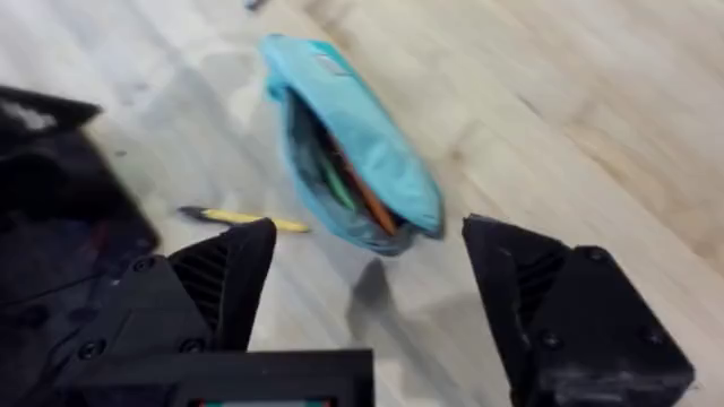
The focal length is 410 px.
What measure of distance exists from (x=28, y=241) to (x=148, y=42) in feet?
0.879

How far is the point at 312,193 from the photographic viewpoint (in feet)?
1.130

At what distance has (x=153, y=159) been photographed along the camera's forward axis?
0.471m

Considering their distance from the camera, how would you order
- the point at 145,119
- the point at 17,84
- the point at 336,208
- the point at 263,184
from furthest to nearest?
the point at 17,84, the point at 145,119, the point at 263,184, the point at 336,208

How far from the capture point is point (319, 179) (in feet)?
1.238

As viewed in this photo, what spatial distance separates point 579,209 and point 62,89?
1.978 feet

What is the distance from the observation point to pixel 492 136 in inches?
15.80

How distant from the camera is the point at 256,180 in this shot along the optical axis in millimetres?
442

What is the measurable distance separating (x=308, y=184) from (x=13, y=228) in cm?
38.1

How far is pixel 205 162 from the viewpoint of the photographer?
45.8 cm

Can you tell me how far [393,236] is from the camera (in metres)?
0.368

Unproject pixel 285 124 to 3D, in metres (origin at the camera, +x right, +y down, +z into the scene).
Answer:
(-0.068, -0.061, 0.347)

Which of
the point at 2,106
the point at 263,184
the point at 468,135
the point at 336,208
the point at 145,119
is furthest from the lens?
the point at 145,119

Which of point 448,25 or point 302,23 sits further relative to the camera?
point 302,23

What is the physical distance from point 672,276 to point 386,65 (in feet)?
1.073

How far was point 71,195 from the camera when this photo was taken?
1.423 ft

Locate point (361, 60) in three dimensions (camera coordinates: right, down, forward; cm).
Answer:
(-0.6, -14.6, 44.1)

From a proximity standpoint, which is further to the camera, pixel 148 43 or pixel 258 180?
pixel 148 43

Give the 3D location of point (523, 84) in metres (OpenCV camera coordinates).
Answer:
(0.152, -0.111, 0.404)

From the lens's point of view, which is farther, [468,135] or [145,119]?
[145,119]

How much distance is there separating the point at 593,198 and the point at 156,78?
1.600 ft

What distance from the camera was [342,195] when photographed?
1.263ft

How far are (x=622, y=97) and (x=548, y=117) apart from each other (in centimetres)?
6.8
